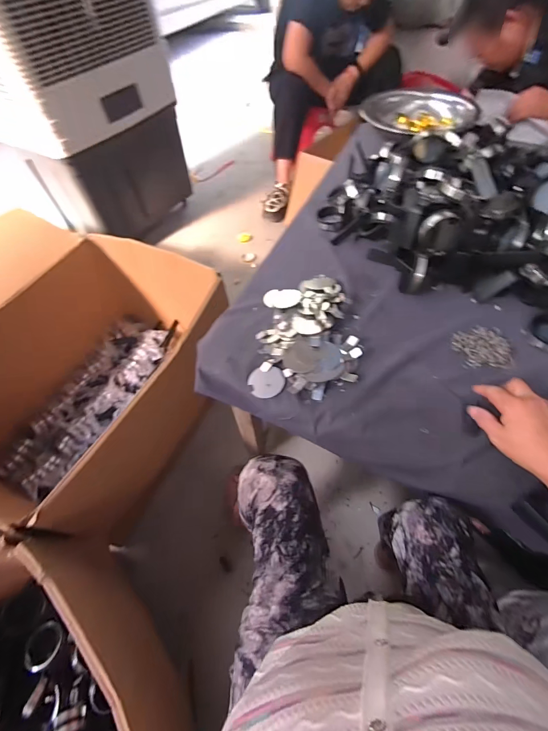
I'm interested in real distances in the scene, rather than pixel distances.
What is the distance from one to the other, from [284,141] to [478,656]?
1.672 metres

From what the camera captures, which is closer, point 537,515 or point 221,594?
point 537,515

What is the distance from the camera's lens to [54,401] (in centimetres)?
97.7

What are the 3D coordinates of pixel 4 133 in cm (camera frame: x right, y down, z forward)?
(-90.3, -77.9, 109.1)

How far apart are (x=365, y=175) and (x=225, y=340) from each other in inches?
19.38

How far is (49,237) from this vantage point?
3.288 feet

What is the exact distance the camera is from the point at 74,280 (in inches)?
38.74

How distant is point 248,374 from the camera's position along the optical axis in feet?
1.701

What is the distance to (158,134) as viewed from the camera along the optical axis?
1.265m

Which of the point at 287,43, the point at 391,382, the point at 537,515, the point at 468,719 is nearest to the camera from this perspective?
the point at 468,719

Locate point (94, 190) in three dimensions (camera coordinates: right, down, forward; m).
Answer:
(-0.660, -0.641, 1.195)

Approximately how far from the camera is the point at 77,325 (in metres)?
1.022

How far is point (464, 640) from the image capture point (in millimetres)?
264

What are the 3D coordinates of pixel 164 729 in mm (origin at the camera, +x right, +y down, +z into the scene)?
(-151, 502, 449)

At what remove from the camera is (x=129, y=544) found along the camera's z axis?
0.745 meters

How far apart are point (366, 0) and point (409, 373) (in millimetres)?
1457

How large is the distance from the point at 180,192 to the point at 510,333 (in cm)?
151.2

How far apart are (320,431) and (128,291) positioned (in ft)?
3.066

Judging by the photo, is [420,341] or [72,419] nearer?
[420,341]

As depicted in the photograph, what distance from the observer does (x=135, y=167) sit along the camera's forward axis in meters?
1.257

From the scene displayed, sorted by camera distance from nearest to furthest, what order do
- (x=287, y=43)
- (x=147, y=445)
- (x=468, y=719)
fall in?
(x=468, y=719)
(x=147, y=445)
(x=287, y=43)

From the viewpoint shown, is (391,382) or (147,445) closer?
(391,382)

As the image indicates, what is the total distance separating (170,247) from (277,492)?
121.9 cm
